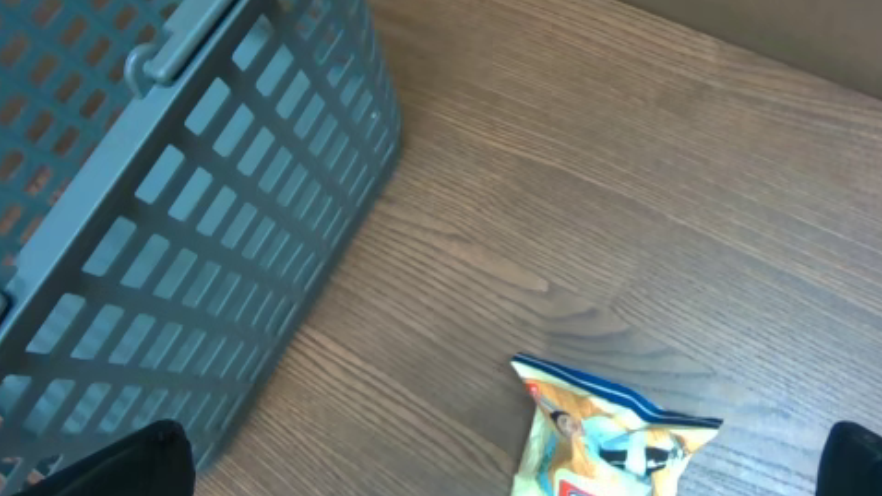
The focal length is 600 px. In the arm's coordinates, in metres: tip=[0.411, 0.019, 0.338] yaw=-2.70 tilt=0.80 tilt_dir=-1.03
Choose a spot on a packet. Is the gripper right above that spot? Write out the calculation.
Packet: pixel (609, 447)
Going straight down, the gripper lands at: (542, 456)
Error right in the picture: about 0.041 m
Error up in the picture: about 0.006 m
Picture right, in the arm's axes = (cos(yaw), sin(yaw)) = (cos(-2.70), sin(-2.70)) = (-0.904, -0.427)
Picture up, in the arm's axes = (-sin(yaw), cos(yaw)) = (0.427, -0.904)
Move = error right * picture right + error up * picture up = 0.041 * (-0.904, -0.427) + 0.006 * (0.427, -0.904) = (-0.035, -0.023) m
Goal = tip + move = (0.411, 0.019) + (-0.035, -0.023) = (0.376, -0.004) m
Length of the move = sqrt((-0.035)^2 + (-0.023)^2) = 0.042 m
Lined up (within 0.02 m)? 0.042 >= 0.02, so no
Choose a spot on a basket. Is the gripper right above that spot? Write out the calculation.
Basket: pixel (150, 107)
Going straight down, the gripper lands at: (542, 456)
Error right in the picture: about -0.135 m
Error up in the picture: about 0.121 m
Picture right, in the arm's axes = (cos(yaw), sin(yaw)) = (cos(-2.70), sin(-2.70)) = (-0.904, -0.427)
Picture up, in the arm's axes = (-sin(yaw), cos(yaw)) = (0.427, -0.904)
Move = error right * picture right + error up * picture up = -0.135 * (-0.904, -0.427) + 0.121 * (0.427, -0.904) = (0.174, -0.052) m
Goal = tip + move = (0.411, 0.019) + (0.174, -0.052) = (0.585, -0.033) m
Length of the move = sqrt(0.174^2 + (-0.052)^2) = 0.182 m
Lined up (within 0.02 m)? 0.182 >= 0.02, so no
